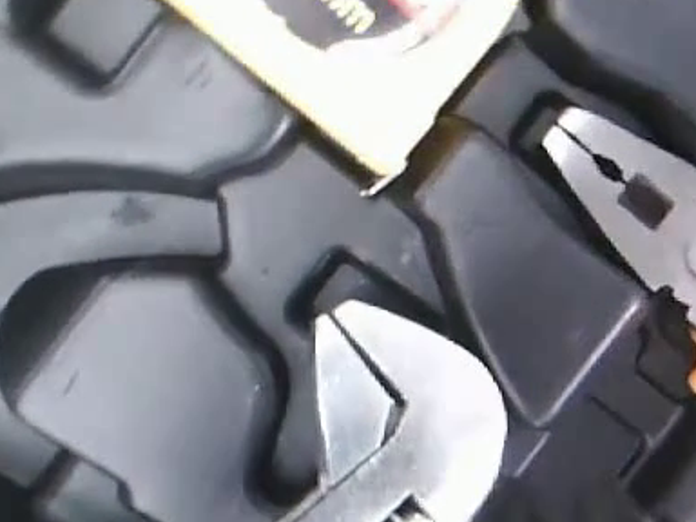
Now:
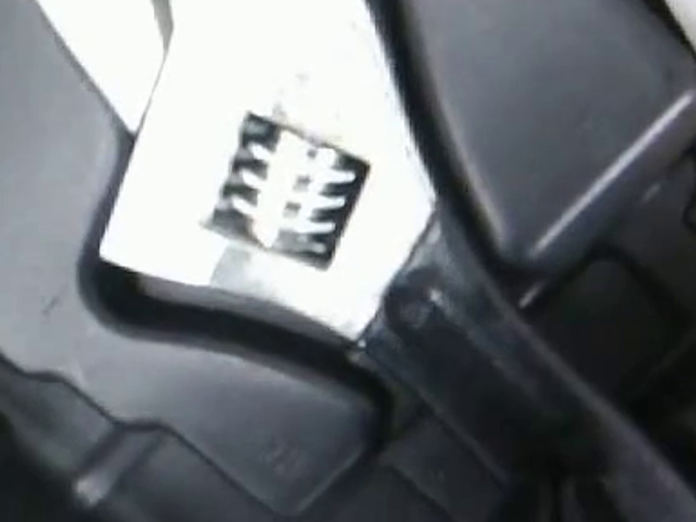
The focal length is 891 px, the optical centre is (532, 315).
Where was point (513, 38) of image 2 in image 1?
[523, 289]
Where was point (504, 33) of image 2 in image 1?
[517, 287]
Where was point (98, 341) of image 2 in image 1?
out of view
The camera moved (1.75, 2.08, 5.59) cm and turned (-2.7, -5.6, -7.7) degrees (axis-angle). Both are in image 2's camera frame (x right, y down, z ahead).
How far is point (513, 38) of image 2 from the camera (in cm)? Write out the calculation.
Match in image 1: (523, 289)
Lens distortion: small
Corrected for the turn = (523, 289) rotated by (2.7, 5.6, 7.7) degrees = (617, 252)
Shift in y = 252 − 38 = 214 px
Pixels from centre = 252 − 315 = -63 px
Depth = (focal length × move down − pixels from centre × move ahead) / shift = (891 × 2.08 − (-63) × 5.59) / 214 = (1853.28 − (-352.17)) / 214 = 2205.45 / 214 = 10.3 cm
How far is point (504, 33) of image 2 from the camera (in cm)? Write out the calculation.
Match in image 1: (517, 287)
Lens distortion: small
Corrected for the turn = (517, 287) rotated by (2.7, 5.6, 7.7) degrees = (611, 249)
Shift in y = 249 − 33 = 216 px
Pixels from centre = 249 − 315 = -66 px
Depth = (focal length × move down − pixels from centre × move ahead) / shift = (891 × 2.08 − (-66) × 5.59) / 216 = (1853.28 − (-368.94)) / 216 = 2222.22 / 216 = 10.3 cm
